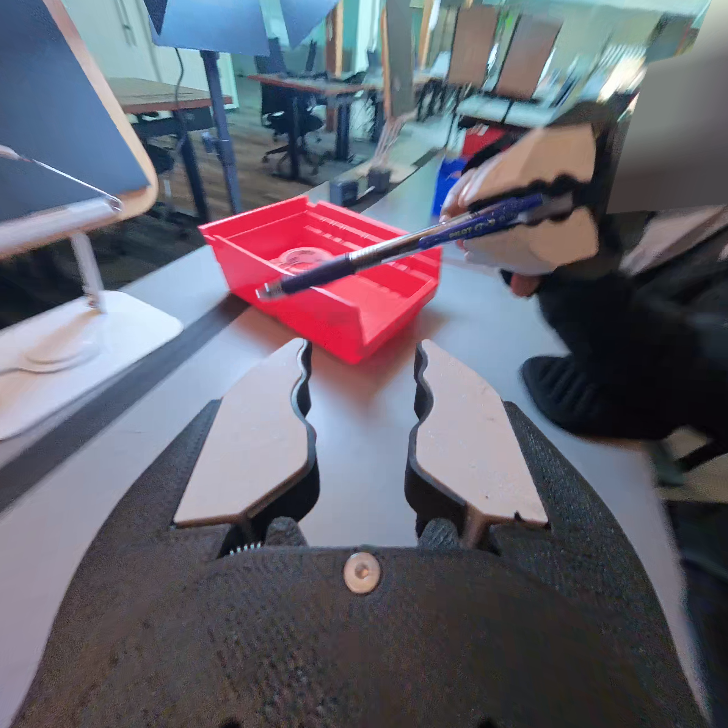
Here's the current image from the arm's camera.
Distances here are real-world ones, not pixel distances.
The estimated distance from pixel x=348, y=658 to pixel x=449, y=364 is 0.085 metres.
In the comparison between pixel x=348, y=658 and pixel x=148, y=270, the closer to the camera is pixel x=348, y=658.
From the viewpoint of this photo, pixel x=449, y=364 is 0.109 metres away.
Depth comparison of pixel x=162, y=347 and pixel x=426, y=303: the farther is pixel x=426, y=303.
